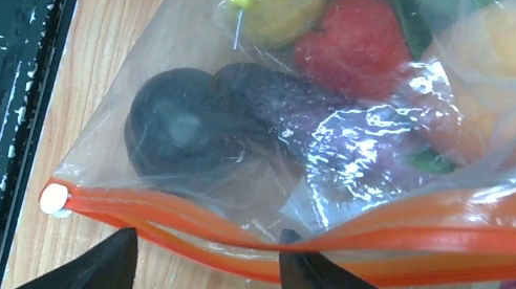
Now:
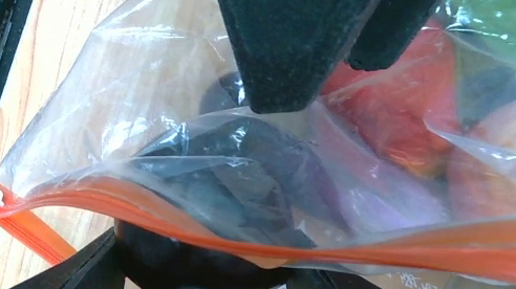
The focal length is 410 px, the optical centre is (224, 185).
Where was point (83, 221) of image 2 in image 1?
hidden
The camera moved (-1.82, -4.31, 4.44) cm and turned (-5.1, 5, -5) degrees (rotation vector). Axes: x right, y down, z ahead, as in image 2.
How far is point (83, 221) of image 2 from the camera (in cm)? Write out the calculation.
Match in image 1: hidden, so can't triangulate
Depth by eye: about 19.9 cm
